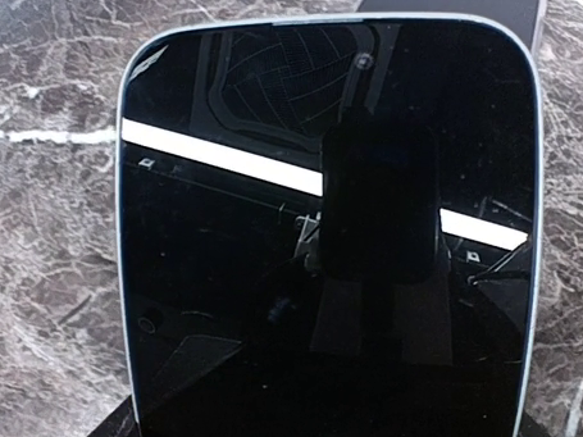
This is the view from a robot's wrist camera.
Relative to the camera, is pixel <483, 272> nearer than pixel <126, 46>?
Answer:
yes
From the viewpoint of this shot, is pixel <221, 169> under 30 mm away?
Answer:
no
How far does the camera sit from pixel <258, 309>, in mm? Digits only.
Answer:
74
